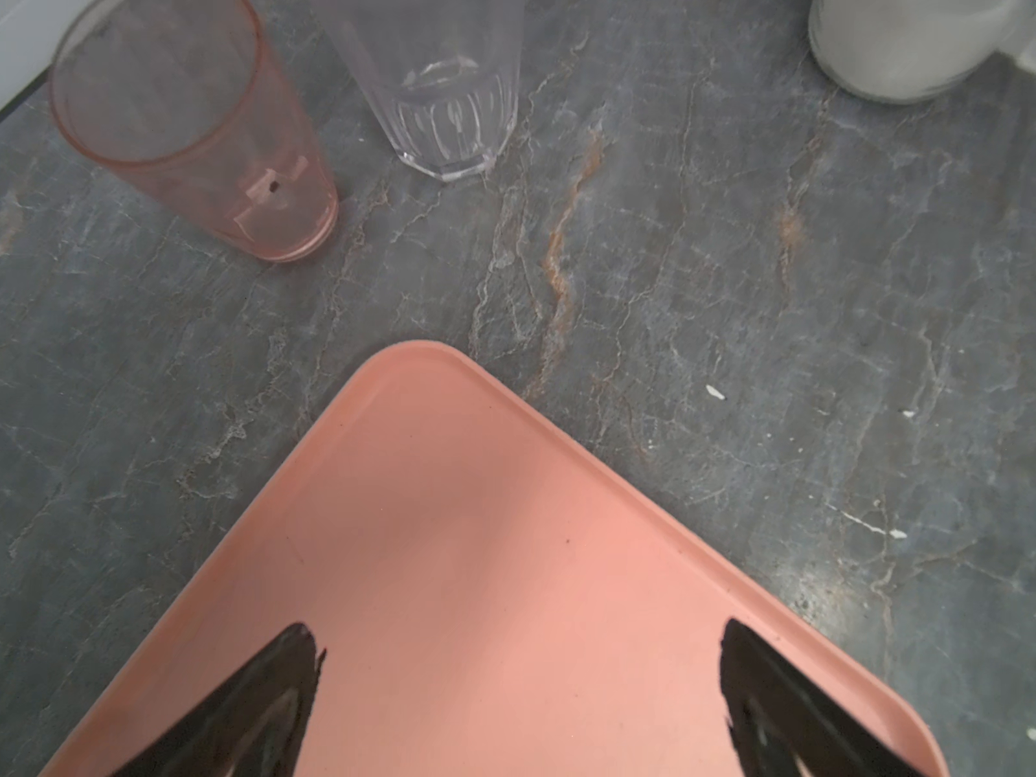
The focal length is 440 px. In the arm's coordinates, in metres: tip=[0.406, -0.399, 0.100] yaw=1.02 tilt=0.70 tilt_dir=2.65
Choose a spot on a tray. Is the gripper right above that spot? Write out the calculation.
Tray: at (517, 610)
Spot straight below the gripper: (527, 580)
Offset right in the image ≈ -0.005 m
Offset up in the image ≈ -0.011 m
Image right, in the arm's axes = (cos(yaw), sin(yaw)) = (cos(1.02), sin(1.02)) = (0.523, 0.852)
Image up, in the arm's axes = (-sin(yaw), cos(yaw)) = (-0.852, 0.523)
Move = offset right × image right + offset up × image up = -0.005 × (0.523, 0.852) + (-0.011) × (-0.852, 0.523) = (0.007, -0.010) m
New position = tip + move = (0.406, -0.399) + (0.007, -0.010) = (0.413, -0.409) m
Length of the move = √(0.007² + (-0.010)²) = 0.012 m
Lined up (within 0.02 m)? 0.012 < 0.02, so yes
